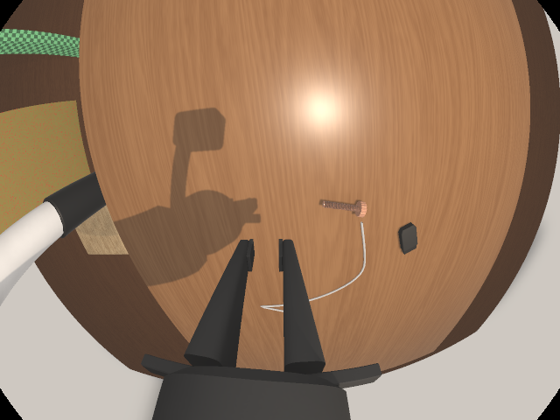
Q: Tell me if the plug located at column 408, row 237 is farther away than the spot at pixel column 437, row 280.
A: no
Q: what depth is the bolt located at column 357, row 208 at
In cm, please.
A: 23.4
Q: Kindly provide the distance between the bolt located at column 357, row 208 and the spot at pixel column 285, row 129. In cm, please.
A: 12.3
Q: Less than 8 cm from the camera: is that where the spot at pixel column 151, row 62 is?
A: no
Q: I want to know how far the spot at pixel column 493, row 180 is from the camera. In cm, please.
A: 22.9
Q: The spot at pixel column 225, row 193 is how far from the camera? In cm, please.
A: 23.7
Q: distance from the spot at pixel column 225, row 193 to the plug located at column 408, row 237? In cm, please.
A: 25.7
